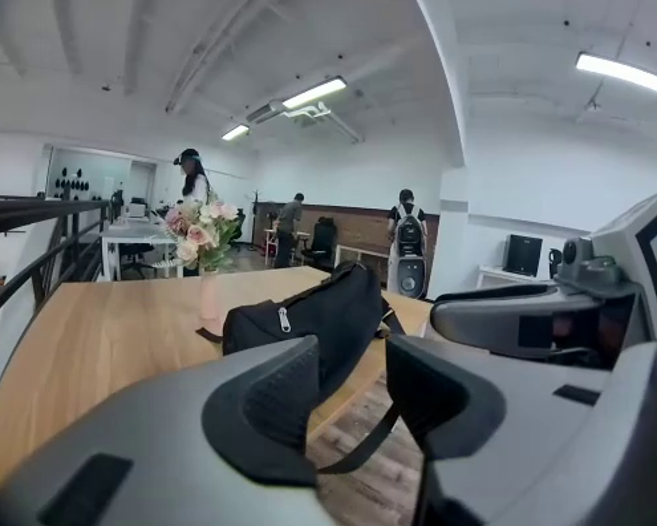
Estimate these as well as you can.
Which is closest to the camera between point <332, 303> and point <404, 112>? Answer in a sentence. In the comparison between point <332, 303> and point <404, 112>, the closer to the camera is point <332, 303>.
From this vantage point, how far off is point <275, 124>? Tell me briefly. Point <275, 124> is at a depth of 3.9 m.
What's the depth to point <251, 183>? Tell me briefly. By my estimate, point <251, 183> is 5.5 m from the camera.
Relative to the camera, is point <317, 122> farther off than point <495, 138>? Reply YES or NO. YES
How far is point <251, 183> away from point <534, 241>? Tell me briefly. distance from point <251, 183> to point <534, 241> is roughly 6.5 m
